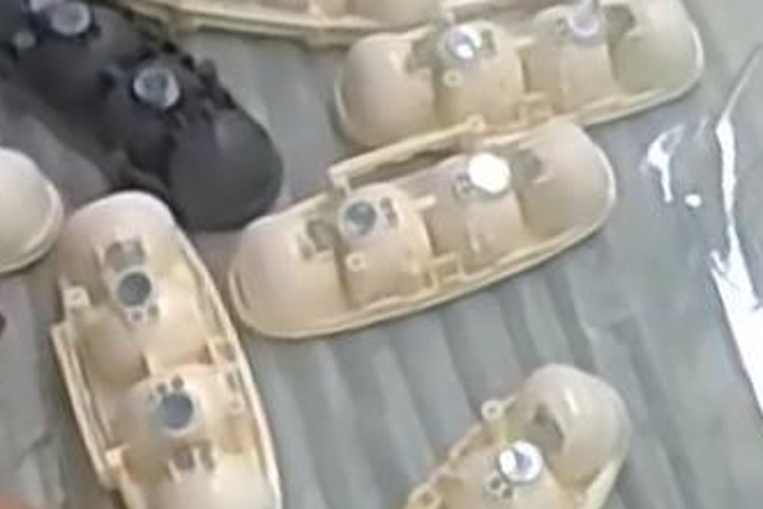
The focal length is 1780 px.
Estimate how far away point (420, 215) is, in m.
0.282
